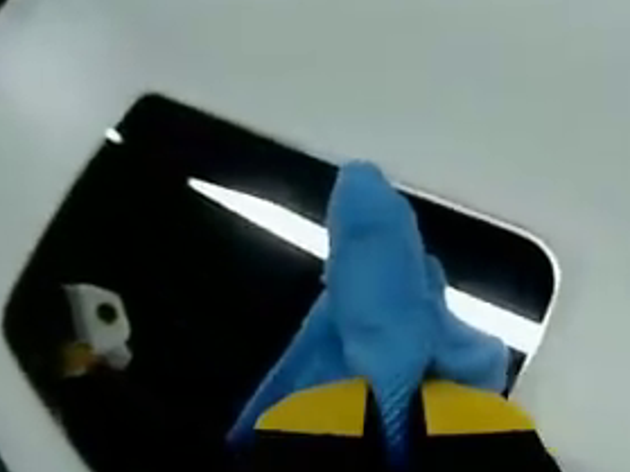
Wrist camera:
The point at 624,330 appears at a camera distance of 11.7 centimetres.
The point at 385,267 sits 11.5 centimetres from the camera.
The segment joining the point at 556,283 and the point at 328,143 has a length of 10.2 centimetres.
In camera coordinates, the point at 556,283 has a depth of 12.7 centimetres.
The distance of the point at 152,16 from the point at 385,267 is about 27.1 centimetres.
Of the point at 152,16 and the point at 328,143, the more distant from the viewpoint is the point at 152,16.
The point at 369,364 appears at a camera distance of 10.6 centimetres.
